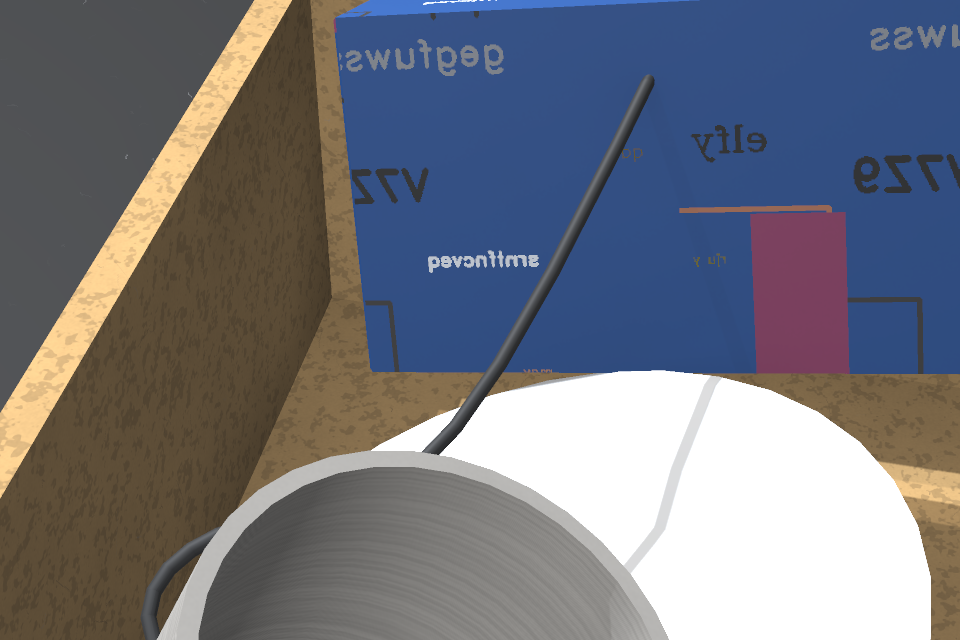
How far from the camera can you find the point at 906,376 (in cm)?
55.9

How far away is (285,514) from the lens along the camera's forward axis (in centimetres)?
28.3

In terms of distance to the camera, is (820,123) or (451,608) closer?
(451,608)

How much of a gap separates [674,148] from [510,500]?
157mm

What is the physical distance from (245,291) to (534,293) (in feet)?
0.407

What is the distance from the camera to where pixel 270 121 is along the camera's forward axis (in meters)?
0.500

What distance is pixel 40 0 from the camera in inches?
28.99

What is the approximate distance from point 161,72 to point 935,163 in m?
0.362

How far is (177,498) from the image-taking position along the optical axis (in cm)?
46.8

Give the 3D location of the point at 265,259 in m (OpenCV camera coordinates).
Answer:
(-0.059, -0.017, 0.513)

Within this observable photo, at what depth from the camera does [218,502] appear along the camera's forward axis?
1.648 ft

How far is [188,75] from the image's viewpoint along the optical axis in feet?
2.279

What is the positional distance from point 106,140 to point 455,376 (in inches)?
7.09

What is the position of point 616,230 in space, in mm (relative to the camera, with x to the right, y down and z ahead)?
(32, -21, 438)

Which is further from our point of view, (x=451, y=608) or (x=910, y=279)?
(x=910, y=279)

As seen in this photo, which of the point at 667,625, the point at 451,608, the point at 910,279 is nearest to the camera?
the point at 451,608

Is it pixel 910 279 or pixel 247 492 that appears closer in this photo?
pixel 910 279

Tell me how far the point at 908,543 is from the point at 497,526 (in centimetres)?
11.4

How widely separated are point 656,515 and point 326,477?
0.517 ft

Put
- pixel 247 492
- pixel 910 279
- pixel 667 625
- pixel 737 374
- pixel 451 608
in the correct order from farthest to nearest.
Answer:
pixel 737 374, pixel 247 492, pixel 910 279, pixel 667 625, pixel 451 608

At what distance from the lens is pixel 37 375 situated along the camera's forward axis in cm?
38.9

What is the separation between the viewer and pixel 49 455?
1.255 feet

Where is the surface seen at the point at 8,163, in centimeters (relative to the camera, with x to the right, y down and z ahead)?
(-16.5, -5.5, 65.2)
